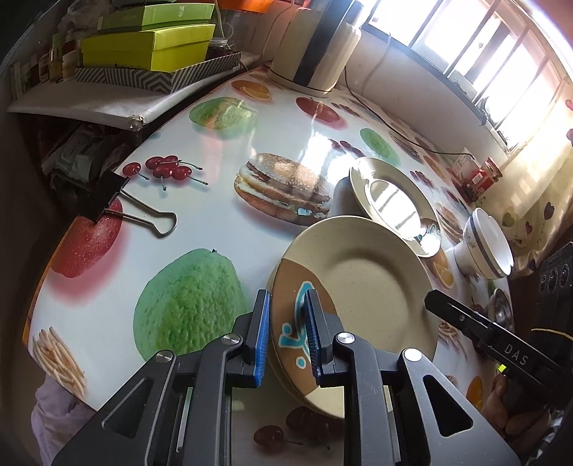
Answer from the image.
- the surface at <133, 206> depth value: 14.4 cm
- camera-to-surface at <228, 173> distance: 19.1 cm
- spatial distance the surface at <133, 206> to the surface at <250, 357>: 14.8 cm
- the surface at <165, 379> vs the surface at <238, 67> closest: the surface at <165, 379>
